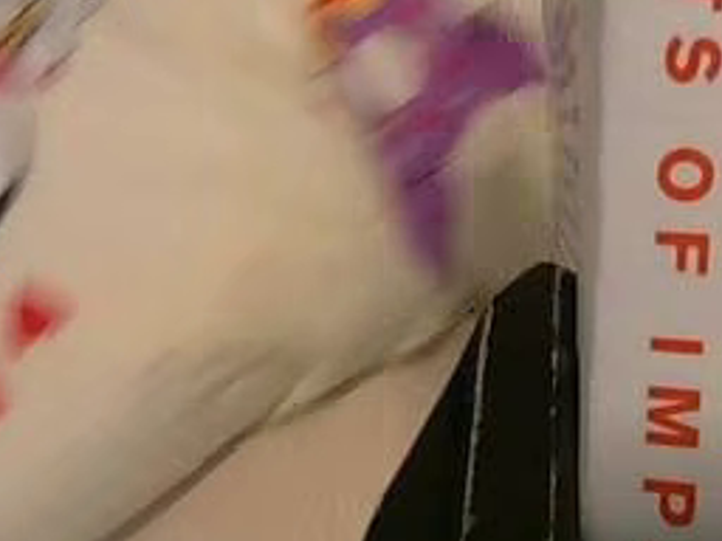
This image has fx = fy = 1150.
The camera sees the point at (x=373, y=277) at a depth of 0.473 metres.
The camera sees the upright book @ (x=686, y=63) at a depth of 0.066 metres.
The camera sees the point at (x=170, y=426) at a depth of 0.473 metres.
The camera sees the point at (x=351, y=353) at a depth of 0.491 metres.
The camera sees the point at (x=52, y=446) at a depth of 0.454 metres.
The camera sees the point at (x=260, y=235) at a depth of 0.466 metres.
